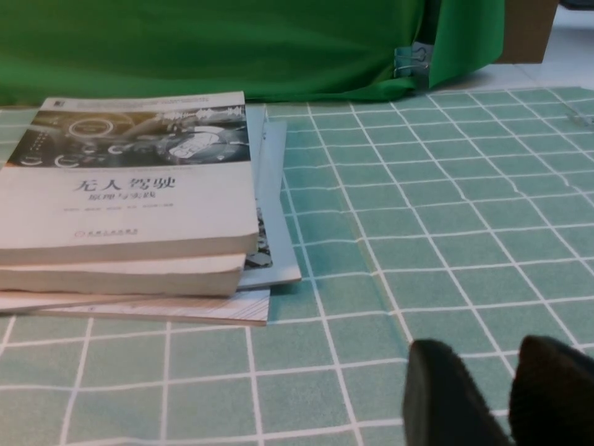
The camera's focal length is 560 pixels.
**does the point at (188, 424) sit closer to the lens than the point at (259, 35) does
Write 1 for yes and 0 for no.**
1

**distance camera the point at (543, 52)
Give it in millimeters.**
663 millimetres

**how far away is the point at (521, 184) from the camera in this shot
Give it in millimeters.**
447 millimetres

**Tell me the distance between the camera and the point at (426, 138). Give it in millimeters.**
520 millimetres

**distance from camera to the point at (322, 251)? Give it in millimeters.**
377 millimetres

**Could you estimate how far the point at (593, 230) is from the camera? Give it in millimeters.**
393 millimetres

